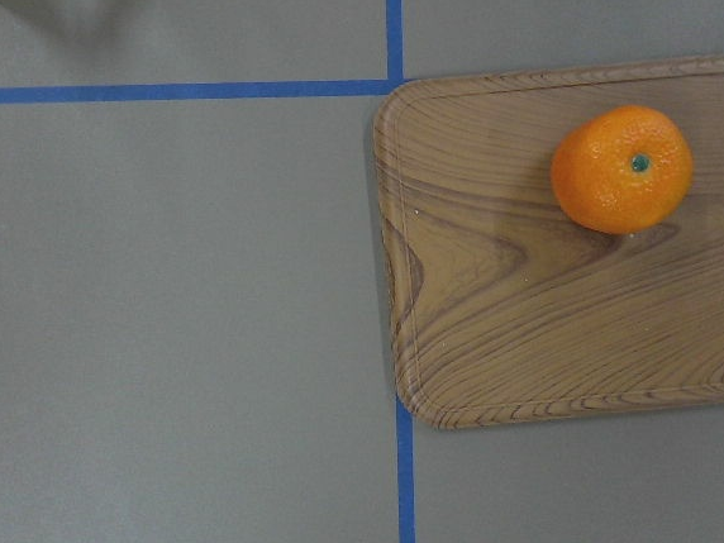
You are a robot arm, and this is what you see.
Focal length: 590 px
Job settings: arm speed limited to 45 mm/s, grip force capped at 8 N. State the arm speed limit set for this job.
45 mm/s
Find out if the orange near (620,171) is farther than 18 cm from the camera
yes
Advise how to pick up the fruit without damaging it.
Grip it gently around its sides with just enough force to hold it, so the skin isn't bruised.
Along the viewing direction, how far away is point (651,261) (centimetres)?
~36.1 cm
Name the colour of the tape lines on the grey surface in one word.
Blue
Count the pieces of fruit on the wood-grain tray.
Just one
